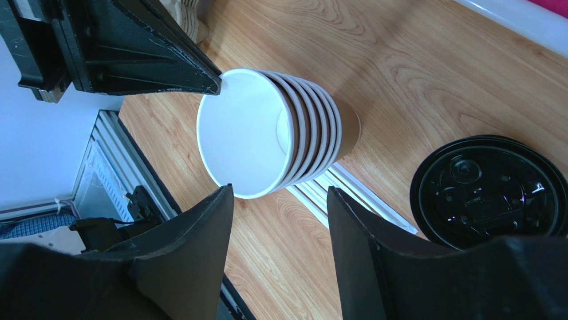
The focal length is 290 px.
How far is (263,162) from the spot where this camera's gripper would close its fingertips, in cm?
7.1

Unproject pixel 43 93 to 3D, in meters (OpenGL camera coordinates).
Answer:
(-0.129, 0.036, -0.154)

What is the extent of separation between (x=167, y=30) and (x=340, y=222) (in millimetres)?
148

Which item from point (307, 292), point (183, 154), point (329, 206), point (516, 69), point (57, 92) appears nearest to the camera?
point (329, 206)

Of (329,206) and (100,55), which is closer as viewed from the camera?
(329,206)

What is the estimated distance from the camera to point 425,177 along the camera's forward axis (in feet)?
0.706

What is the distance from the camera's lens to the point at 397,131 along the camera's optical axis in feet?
0.941

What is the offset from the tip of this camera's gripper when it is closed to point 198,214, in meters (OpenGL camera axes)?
(-0.029, -0.003, 0.047)

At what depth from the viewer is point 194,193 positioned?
0.472 m

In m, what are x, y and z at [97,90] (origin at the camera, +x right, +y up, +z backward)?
(-0.113, 0.042, -0.176)

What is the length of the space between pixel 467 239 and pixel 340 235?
153mm

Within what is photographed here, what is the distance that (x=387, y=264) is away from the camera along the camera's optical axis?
2.42 inches

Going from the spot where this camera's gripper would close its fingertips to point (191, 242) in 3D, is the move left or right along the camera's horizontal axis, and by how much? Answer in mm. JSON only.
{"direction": "left", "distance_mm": 25}

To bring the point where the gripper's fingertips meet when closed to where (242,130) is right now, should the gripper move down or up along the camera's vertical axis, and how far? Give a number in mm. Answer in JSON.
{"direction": "up", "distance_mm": 39}

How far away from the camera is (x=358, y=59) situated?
303mm

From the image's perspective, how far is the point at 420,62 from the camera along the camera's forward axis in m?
0.270

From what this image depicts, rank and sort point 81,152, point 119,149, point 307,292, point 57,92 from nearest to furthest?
point 57,92 < point 307,292 < point 119,149 < point 81,152

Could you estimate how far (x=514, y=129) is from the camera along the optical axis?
23.5cm

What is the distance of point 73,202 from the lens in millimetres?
740

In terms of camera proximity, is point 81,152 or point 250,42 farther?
point 81,152

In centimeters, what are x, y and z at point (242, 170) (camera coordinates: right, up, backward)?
(-2.8, -0.9, -21.3)

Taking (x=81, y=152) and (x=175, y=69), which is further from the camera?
(x=81, y=152)

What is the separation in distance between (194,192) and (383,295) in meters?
0.442

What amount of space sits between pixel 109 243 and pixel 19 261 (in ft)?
1.503

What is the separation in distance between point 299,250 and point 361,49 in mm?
249

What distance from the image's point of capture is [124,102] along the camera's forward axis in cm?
57.2

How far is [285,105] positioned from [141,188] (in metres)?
0.469
